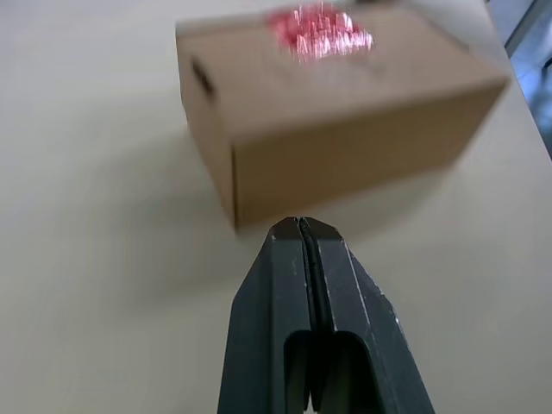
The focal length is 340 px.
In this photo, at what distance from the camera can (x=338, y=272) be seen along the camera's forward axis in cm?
6.6

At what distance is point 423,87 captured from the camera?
0.526 ft

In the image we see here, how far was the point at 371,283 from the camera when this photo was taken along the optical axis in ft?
0.217

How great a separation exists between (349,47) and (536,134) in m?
0.147

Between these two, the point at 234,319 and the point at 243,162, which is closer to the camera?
the point at 234,319

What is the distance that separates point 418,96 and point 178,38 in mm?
132

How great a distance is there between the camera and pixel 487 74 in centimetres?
17.1

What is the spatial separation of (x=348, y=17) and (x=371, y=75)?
62mm

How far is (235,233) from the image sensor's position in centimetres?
16.6

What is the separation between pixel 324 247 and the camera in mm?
72

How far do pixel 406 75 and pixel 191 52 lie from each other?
4.31 inches

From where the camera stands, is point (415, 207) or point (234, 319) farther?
point (415, 207)

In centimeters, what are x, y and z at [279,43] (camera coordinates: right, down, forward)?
(0.2, -8.8, 18.1)

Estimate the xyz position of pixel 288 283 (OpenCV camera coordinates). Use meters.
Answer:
(0.002, 0.014, 0.063)

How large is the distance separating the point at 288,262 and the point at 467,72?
0.163m

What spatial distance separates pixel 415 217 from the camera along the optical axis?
17.7cm

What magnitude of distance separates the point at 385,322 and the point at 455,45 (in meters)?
0.190

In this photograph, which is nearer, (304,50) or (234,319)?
(234,319)

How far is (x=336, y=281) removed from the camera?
0.211ft

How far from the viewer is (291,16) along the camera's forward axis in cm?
19.9

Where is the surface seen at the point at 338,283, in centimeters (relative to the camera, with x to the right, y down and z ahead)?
(1.2, 1.4, 6.4)
